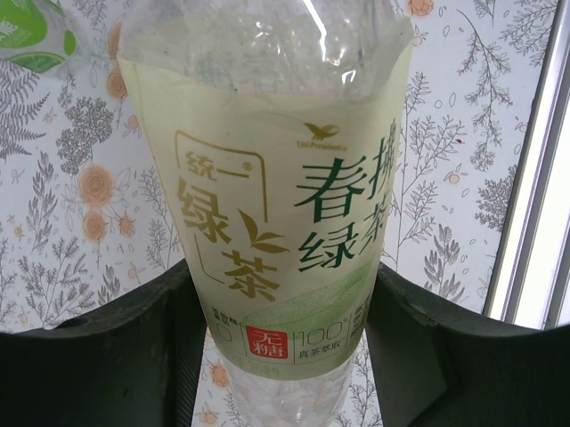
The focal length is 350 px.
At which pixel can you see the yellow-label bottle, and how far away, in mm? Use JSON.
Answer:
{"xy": [285, 221], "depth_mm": 72}

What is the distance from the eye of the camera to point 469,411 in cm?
6.3

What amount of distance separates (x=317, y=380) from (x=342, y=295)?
0.148 ft

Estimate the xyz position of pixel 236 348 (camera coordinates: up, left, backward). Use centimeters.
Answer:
(-4.3, 1.4, -11.2)

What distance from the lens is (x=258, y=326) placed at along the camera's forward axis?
0.320 feet

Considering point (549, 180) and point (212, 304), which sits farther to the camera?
point (549, 180)

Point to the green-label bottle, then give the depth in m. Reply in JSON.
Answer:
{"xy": [25, 36], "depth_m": 0.288}

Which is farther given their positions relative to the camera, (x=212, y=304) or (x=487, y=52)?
(x=487, y=52)

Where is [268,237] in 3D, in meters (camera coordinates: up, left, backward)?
(-0.005, 0.003, -0.075)

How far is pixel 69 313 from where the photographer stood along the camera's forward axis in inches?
14.57

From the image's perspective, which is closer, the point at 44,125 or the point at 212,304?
the point at 212,304

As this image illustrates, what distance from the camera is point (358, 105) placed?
60 mm

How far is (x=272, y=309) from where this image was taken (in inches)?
3.58

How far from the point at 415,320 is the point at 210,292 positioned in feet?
0.179

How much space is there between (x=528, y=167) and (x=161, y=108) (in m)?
0.301

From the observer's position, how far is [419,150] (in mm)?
290

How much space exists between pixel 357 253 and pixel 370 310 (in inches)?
1.80

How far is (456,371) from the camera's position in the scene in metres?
0.066

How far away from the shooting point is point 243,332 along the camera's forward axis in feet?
0.336
